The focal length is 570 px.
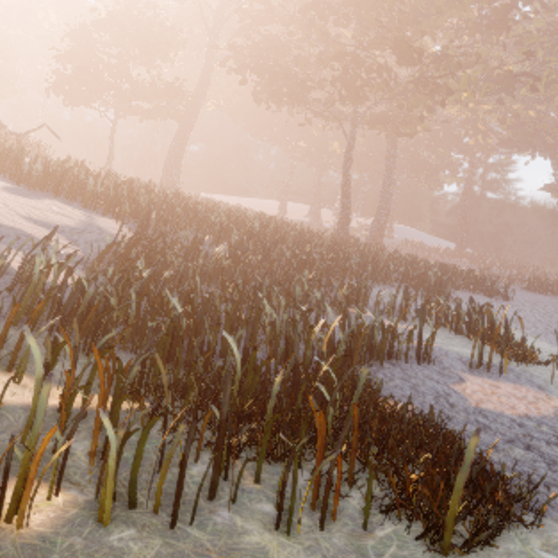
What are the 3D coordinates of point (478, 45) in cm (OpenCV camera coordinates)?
(1669, -1971, 4554)

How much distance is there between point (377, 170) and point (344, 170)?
31.8 metres

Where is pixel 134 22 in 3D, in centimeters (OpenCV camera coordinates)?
(-970, -1738, 3617)

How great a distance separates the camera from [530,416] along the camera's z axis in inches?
387

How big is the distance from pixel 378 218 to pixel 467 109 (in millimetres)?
15529

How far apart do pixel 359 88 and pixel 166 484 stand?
1283 inches

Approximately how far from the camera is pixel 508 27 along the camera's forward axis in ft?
127

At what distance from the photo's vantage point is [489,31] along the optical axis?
4044 cm

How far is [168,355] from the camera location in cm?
924

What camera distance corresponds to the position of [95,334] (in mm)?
8500

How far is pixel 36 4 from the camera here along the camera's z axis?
54.2 m

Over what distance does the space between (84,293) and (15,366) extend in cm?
231

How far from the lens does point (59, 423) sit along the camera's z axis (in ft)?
20.2

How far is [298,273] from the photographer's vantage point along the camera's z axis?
61.0 ft

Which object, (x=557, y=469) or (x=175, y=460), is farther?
(x=557, y=469)

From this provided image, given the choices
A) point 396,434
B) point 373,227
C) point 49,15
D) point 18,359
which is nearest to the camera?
point 396,434

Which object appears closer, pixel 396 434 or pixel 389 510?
pixel 389 510

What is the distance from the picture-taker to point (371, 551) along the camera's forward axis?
511cm

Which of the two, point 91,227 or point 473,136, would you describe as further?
point 473,136

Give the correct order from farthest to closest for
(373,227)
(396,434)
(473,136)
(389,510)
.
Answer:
(473,136) > (373,227) > (396,434) > (389,510)

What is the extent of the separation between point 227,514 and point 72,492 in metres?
1.35

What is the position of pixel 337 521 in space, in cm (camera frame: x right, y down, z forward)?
(53, 213, 550)

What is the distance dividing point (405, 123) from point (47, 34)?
37684 mm
